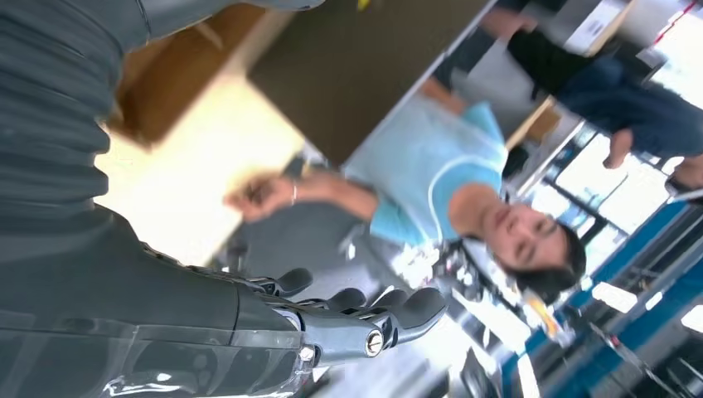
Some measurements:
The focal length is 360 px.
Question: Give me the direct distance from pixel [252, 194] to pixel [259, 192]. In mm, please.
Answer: roughly 14 mm

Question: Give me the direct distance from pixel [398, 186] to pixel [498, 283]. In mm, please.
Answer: roughly 1433 mm

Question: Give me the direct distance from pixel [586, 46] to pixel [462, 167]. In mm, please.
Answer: roughly 2158 mm

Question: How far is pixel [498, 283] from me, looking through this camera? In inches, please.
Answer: roughly 80.6 in

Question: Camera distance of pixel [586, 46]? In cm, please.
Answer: roughly 233.0 cm

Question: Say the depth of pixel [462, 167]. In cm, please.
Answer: roughly 87.7 cm

